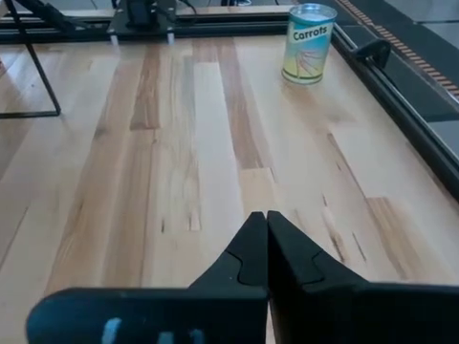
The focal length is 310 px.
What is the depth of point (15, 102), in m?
0.45
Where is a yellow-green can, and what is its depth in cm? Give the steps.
Position in the image: (311, 15)
Edge pixels: (287, 41), (329, 46)
Span in pixels = √((329 − 287)² + (46 − 41)²) = 42 px
Actual span ≈ 6.4 cm
Depth = focal length × actual span / span in pixels = 310 × 6.4 / 42 = 47.2 cm
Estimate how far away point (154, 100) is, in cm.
45.7
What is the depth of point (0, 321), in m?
0.23
